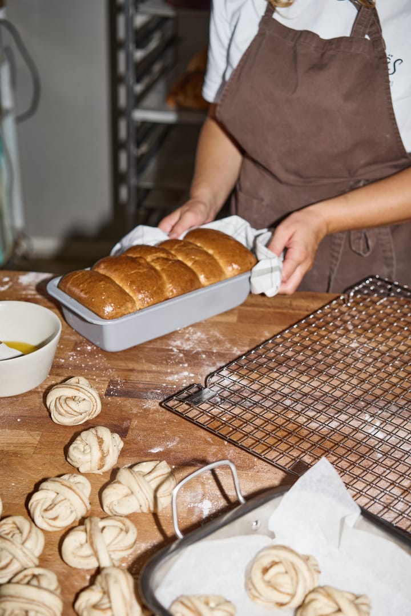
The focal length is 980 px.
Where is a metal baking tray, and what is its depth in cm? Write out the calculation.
Pixel: (152, 314)
Edge pixels: (71, 325), (245, 299)
Span in the image = √((245 − 71)² + (325 − 299)²) = 176 px
Real span ≈ 23.0 cm
Distance = focal length × real span / span in the image = 980 × 23.0 / 176 = 128.1 cm
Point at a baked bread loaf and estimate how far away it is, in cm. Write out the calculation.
Pixel: (156, 272)
Edge pixels: (68, 294), (247, 248)
Span in the image = √((247 − 68)² + (294 − 248)²) = 185 px
Real span ≈ 24.7 cm
Distance = focal length × real span / span in the image = 980 × 24.7 / 185 = 130.8 cm
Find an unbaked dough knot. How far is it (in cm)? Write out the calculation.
Pixel: (99, 542)
Edge pixels: (61, 555), (136, 530)
Span in the image = √((136 − 61)² + (555 − 530)²) = 79 px
Real span ≈ 7.9 cm
Distance = focal length × real span / span in the image = 980 × 7.9 / 79 = 98.0 cm
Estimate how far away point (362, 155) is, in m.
1.451
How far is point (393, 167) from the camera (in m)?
1.454
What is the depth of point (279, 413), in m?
1.152
